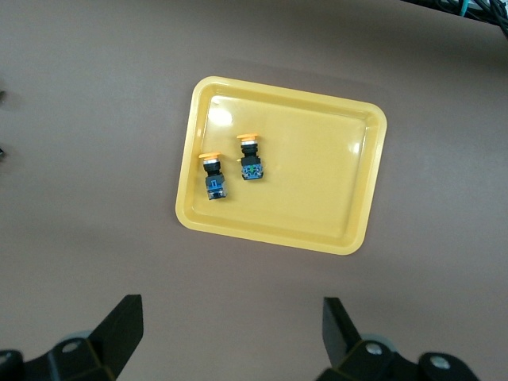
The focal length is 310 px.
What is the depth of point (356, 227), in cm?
54.2
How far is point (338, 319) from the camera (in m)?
0.124
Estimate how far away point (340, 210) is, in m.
0.558
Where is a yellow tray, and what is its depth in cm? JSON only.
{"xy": [320, 142], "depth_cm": 54.8}
